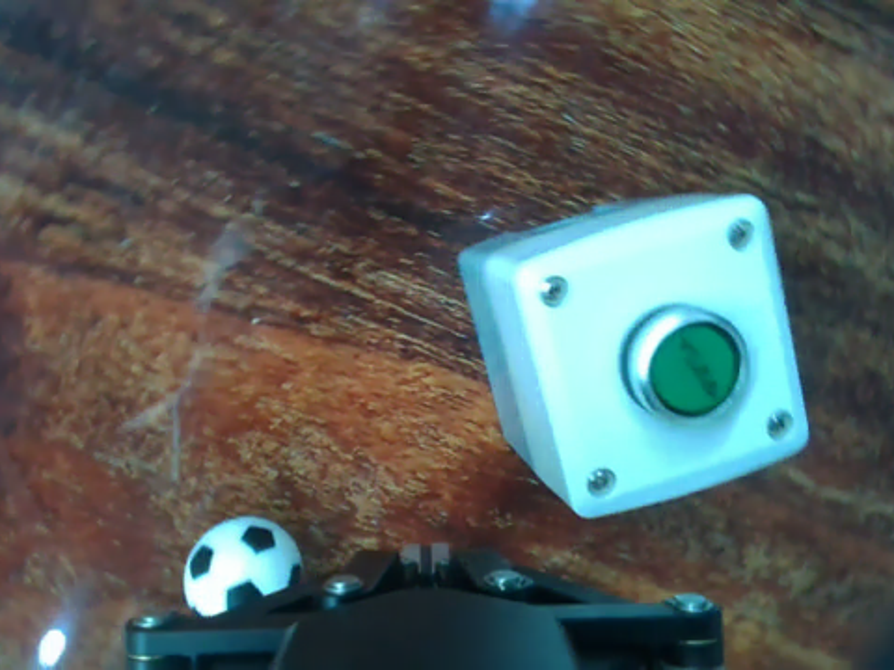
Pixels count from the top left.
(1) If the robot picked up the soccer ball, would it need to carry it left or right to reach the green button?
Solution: right
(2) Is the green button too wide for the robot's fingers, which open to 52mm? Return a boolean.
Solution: False
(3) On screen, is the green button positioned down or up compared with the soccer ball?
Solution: up
